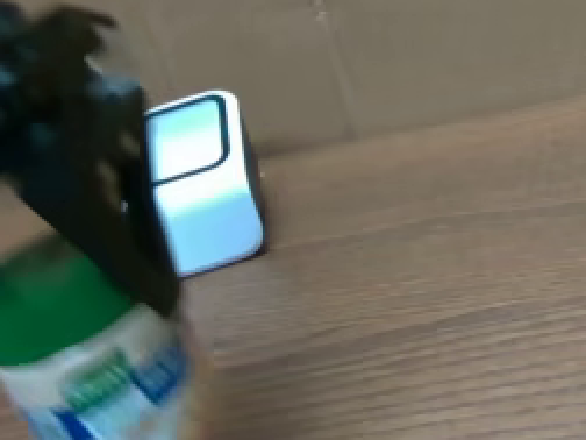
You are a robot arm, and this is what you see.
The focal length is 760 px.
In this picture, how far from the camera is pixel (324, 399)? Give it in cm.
38.5
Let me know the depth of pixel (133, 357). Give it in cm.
25.8
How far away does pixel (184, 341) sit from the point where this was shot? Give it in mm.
278
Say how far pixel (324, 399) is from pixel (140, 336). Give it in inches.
6.0
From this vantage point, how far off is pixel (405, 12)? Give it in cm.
58.9
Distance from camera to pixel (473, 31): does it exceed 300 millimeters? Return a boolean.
true
